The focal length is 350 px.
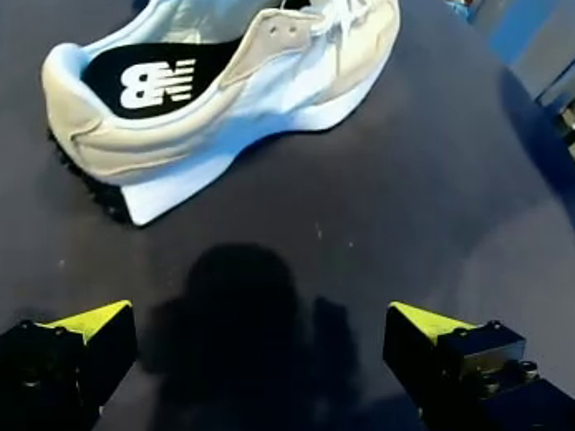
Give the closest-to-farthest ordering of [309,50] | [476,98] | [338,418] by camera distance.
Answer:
[309,50], [338,418], [476,98]

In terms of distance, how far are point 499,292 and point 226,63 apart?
267 mm

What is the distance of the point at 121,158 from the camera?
166 millimetres

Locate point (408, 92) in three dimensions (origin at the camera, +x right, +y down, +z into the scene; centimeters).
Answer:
(10.8, -10.6, 28.2)

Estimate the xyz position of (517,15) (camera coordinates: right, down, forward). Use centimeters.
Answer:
(43.2, -34.4, 46.0)

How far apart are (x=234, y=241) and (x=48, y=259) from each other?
0.140m

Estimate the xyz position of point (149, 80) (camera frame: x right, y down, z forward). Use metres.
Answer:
(-0.080, -0.077, 0.181)

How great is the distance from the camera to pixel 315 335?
219mm

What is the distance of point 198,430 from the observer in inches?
7.57

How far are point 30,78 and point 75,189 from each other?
144 millimetres

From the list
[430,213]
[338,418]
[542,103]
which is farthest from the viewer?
[542,103]

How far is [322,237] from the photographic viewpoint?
0.781 feet

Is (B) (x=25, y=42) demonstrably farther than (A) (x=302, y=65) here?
Yes

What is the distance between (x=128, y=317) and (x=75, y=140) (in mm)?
102

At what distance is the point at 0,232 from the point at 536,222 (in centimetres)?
45.3

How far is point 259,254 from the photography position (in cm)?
23.1

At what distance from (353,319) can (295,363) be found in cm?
4.8

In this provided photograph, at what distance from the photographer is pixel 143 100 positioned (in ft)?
0.578

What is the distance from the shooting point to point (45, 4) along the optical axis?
0.930ft

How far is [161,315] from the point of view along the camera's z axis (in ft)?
0.696

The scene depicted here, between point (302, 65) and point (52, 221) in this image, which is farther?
point (52, 221)

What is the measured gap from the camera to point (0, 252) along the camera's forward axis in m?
0.206

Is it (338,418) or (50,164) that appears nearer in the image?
(338,418)
